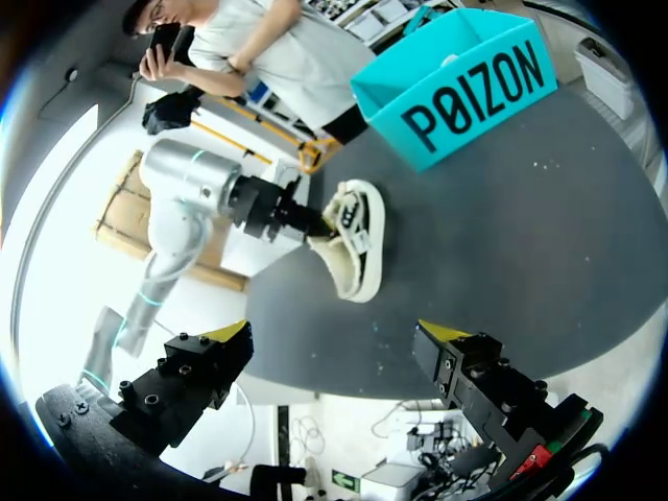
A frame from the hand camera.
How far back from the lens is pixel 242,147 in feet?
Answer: 5.0 ft
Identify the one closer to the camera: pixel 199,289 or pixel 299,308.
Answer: pixel 299,308
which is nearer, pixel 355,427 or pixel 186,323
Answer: pixel 355,427
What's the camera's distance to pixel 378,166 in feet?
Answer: 1.6 ft
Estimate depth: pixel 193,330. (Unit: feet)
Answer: 4.1 ft
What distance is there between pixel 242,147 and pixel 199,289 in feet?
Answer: 3.7 ft
